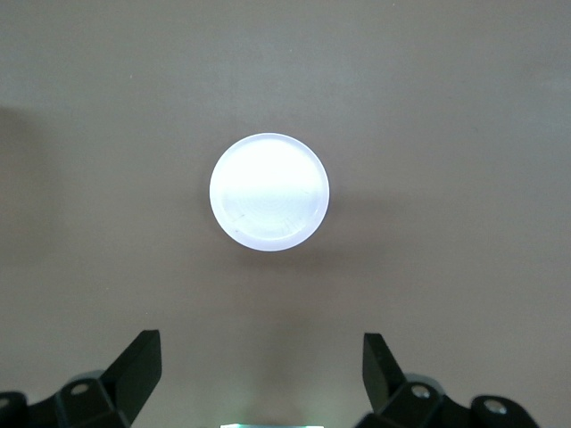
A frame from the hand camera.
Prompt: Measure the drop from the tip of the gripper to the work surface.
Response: Approximately 15.7 in

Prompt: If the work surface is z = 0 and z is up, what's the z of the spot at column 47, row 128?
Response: Approximately 0.0 in

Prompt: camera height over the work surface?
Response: Approximately 21.5 in

